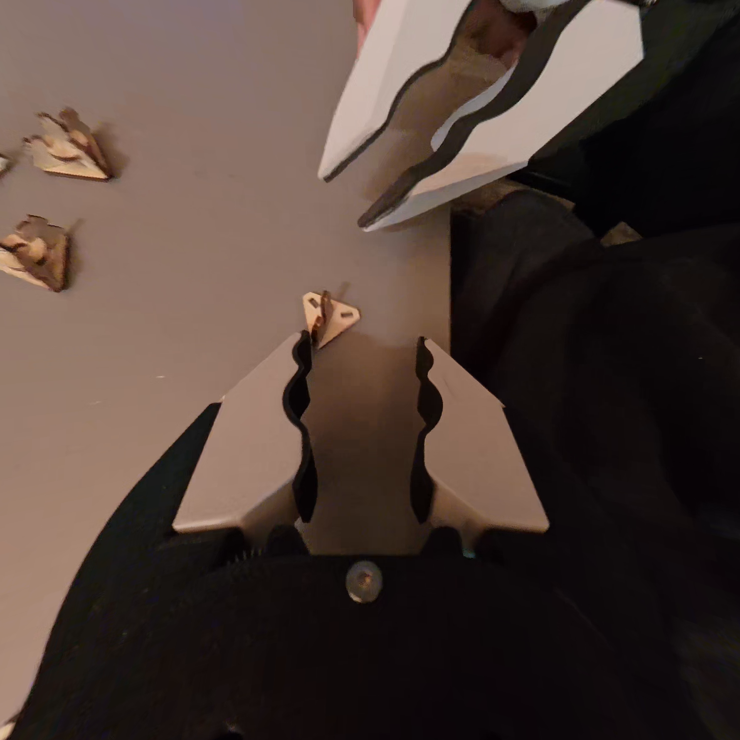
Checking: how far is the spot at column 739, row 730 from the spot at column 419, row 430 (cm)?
It's about 15.2 centimetres.

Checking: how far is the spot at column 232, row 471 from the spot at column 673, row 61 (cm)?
It's about 18.2 centimetres.

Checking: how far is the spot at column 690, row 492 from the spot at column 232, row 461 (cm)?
It's about 17.9 centimetres.

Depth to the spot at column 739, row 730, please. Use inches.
It's roughly 4.4 inches from the lens.

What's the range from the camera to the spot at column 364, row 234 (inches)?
The spot at column 364, row 234 sits about 6.9 inches away.

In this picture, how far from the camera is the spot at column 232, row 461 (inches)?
Depth: 2.9 inches.

